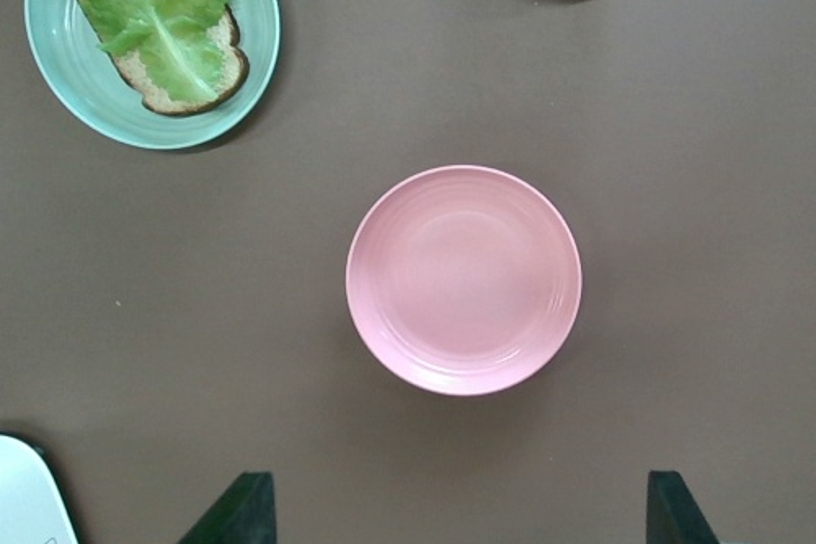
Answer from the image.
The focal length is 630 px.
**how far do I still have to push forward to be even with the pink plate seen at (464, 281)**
0.392 m

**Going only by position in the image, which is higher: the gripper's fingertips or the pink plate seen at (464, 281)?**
the pink plate seen at (464, 281)

